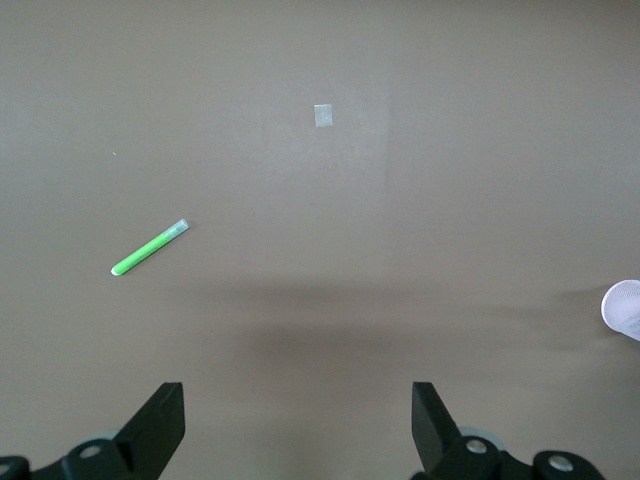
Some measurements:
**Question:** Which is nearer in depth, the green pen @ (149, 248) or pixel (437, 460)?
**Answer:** Pixel (437, 460)

